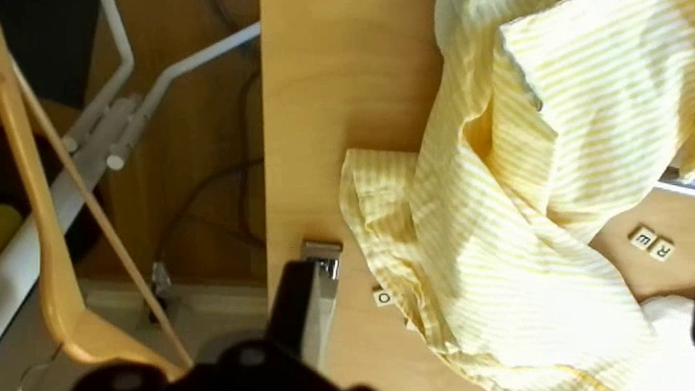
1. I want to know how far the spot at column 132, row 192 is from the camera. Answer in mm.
About 1472 mm.
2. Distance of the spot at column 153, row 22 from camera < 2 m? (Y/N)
Y.
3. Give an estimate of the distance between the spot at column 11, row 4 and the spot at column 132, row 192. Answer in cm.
About 41.5 cm.
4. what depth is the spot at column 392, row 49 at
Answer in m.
About 0.539 m.
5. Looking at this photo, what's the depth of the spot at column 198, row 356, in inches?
About 55.8 in.
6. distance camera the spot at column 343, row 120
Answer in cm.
About 57.2 cm.
